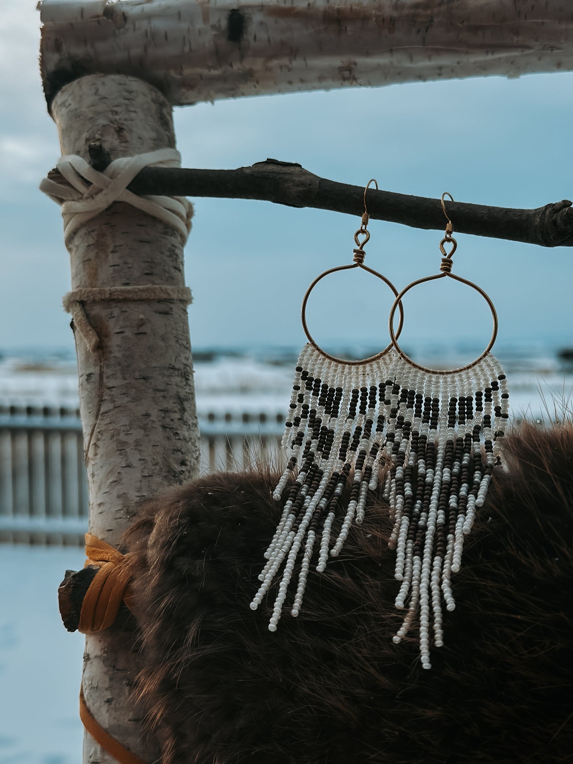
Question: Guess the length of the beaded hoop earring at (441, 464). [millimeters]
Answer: ~124 millimeters

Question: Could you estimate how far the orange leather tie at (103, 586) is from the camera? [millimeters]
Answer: ~234 millimeters

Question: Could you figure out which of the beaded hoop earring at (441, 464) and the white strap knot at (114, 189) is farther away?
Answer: the white strap knot

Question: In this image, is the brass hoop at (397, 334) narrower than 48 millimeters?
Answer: yes

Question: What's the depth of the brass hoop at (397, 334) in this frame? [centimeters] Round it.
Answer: ~24 centimeters

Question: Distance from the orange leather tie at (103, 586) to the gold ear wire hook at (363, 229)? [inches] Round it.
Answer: ~5 inches

